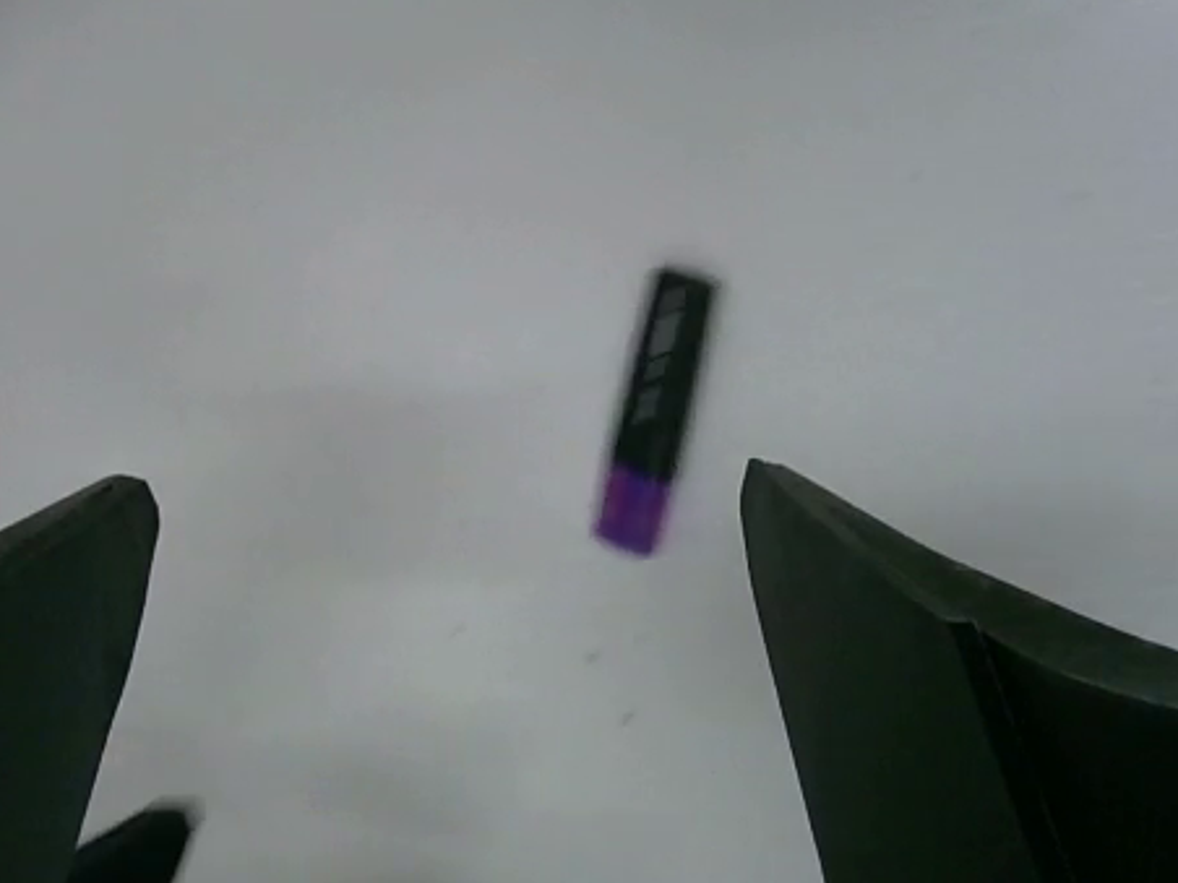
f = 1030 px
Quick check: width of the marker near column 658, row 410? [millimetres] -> around 23 mm
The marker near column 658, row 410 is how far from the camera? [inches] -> around 14.2 in
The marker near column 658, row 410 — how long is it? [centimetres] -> around 10.4 cm
